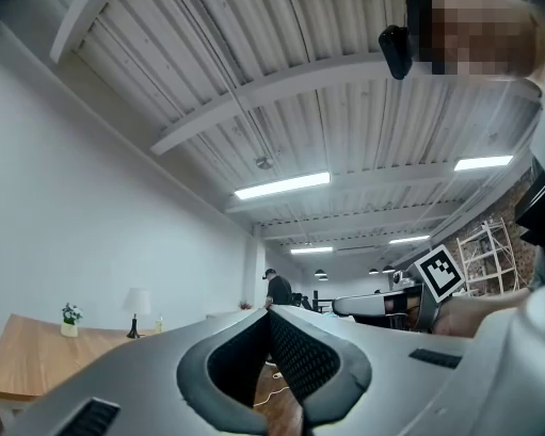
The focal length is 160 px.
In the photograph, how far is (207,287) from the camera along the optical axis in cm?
206.2

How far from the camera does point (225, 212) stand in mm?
2533

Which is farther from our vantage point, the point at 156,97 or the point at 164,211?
the point at 164,211

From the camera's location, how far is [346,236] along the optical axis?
12.967 feet

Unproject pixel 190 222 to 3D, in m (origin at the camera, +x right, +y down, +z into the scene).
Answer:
(-1.073, 0.052, 1.961)

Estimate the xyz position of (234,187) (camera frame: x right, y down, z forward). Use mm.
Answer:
(-580, -472, 2374)

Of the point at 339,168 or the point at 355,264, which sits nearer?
the point at 339,168

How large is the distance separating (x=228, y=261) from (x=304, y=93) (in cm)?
251.1

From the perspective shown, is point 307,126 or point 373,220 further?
point 373,220

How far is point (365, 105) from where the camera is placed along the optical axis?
1.17 meters

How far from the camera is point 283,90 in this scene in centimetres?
94.0

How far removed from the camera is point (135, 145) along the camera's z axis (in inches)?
47.59

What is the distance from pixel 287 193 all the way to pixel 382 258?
3.78 meters

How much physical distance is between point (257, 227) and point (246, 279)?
44.58 inches

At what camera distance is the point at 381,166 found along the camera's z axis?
6.022ft

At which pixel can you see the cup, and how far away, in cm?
(158,324), 67.8 cm

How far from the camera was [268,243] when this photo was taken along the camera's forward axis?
12.602 ft

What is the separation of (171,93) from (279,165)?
1399 millimetres
